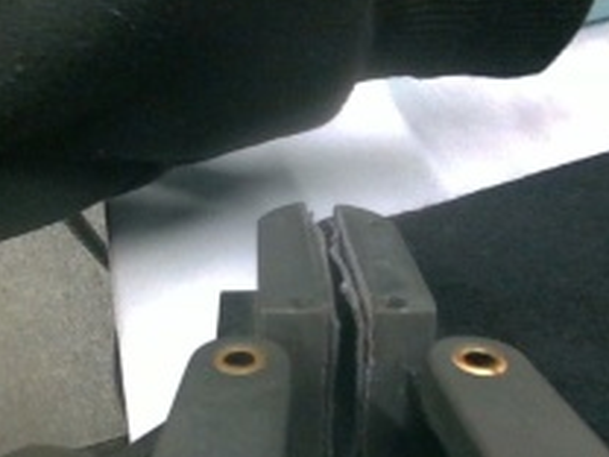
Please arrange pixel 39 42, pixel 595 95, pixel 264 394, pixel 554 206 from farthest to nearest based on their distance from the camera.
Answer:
1. pixel 595 95
2. pixel 554 206
3. pixel 39 42
4. pixel 264 394

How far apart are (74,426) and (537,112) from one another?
874mm

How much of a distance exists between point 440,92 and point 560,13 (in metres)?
0.121

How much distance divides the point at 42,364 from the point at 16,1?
0.992m

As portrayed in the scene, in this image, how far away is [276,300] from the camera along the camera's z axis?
82 mm

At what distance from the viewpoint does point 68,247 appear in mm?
1131

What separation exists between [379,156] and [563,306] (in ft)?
0.259

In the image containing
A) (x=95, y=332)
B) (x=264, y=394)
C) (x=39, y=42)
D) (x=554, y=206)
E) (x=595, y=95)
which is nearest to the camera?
(x=264, y=394)

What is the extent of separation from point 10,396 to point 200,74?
3.244 ft

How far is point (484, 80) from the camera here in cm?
24.8

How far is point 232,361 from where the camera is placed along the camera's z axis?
0.074 m

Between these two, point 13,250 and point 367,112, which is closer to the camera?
point 367,112

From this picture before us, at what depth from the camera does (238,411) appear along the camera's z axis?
6.4cm

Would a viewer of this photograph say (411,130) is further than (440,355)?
Yes

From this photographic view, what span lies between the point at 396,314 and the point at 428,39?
0.231 ft

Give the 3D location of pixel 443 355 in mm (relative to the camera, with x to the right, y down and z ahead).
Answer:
(16, 15, 75)

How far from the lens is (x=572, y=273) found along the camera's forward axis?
19.0cm

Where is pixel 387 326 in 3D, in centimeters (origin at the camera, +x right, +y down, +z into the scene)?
(1.0, 1.2, 8.0)

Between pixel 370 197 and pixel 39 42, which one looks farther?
pixel 370 197

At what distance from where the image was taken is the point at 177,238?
20.9 cm

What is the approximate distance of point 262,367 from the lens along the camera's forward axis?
71 mm

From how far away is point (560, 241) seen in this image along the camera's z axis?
19.8cm

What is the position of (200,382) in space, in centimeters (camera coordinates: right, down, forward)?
(-1.1, 1.6, 6.8)
